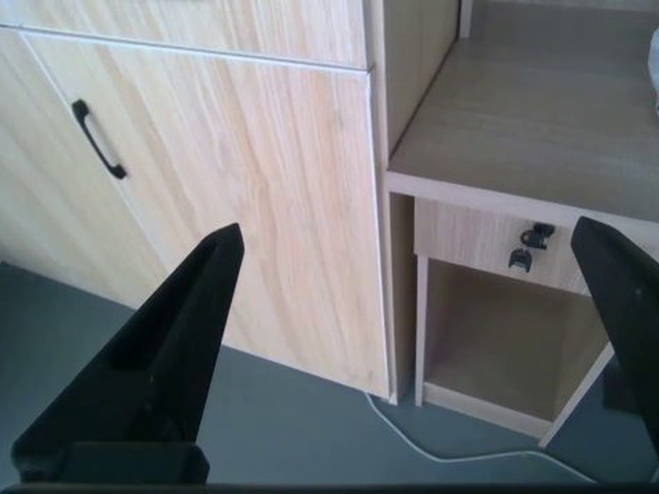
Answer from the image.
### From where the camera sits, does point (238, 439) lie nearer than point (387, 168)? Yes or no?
no

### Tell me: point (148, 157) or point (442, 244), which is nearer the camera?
Between point (148, 157) and point (442, 244), the one that comes first in depth is point (442, 244).

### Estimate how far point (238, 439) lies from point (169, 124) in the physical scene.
Straight-line distance, point (169, 124) to point (238, 439): 70.4 cm.

